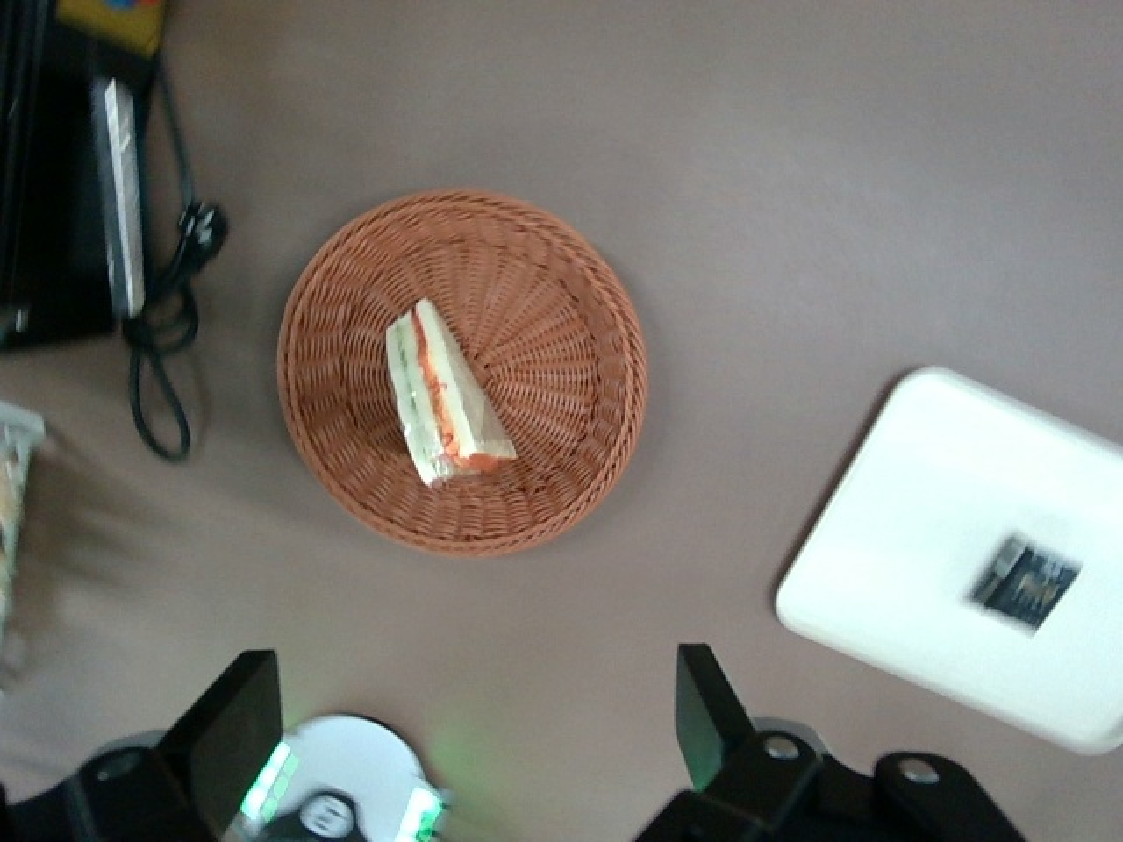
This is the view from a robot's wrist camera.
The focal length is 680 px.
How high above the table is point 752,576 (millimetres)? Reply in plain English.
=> It's 0 mm up.
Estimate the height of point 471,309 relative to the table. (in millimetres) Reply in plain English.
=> It's 17 mm up.
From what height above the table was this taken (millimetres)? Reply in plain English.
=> It's 581 mm up.
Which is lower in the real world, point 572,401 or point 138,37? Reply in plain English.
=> It's point 572,401.
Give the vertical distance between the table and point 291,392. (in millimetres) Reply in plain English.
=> It's 54 mm up.
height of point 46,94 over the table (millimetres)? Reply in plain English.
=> It's 117 mm up.
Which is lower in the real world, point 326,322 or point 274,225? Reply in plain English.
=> Point 274,225 is lower.
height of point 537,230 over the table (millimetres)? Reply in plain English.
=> Its height is 58 mm.
